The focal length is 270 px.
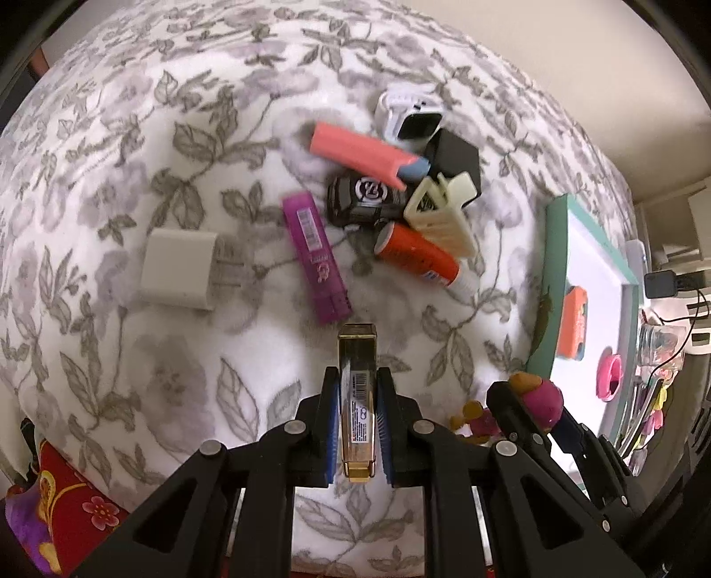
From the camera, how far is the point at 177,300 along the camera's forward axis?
0.121m

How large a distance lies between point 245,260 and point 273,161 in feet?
0.237

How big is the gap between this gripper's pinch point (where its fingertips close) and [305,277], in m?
0.066

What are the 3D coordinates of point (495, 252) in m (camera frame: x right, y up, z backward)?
(0.113, 0.043, -0.196)

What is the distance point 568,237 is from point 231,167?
0.277 m

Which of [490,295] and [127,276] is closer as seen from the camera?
[127,276]

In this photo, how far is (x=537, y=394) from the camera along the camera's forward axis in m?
0.122

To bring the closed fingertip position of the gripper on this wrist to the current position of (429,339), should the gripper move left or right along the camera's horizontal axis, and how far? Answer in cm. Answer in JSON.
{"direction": "right", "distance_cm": 5.0}

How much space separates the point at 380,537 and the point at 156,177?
0.312m

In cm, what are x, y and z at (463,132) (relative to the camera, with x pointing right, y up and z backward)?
(10.2, 16.1, -20.3)

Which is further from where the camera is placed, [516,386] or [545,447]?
[516,386]

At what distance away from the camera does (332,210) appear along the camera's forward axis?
6.26 inches

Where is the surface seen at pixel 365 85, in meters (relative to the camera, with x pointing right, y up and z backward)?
(0.010, 0.195, -0.184)

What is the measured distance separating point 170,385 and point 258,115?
198 mm

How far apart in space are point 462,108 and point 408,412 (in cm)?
27.9

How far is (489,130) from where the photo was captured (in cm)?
21.2

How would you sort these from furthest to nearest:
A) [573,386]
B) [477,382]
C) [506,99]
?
1. [506,99]
2. [573,386]
3. [477,382]

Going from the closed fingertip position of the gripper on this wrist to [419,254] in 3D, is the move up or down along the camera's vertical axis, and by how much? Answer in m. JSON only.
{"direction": "up", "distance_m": 0.064}

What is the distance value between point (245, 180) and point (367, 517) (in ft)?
0.813

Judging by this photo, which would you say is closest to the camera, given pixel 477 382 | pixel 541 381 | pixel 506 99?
pixel 541 381

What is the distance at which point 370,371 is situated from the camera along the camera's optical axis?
104mm

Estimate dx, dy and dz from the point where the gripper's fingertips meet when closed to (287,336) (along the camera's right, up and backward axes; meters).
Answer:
(-0.039, 0.017, -0.024)

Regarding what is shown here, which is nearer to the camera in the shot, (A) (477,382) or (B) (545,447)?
(B) (545,447)

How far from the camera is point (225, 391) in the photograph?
0.143 m

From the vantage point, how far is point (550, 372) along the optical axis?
16.4 cm

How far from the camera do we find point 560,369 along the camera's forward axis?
20.3 centimetres

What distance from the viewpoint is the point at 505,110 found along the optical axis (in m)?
0.224
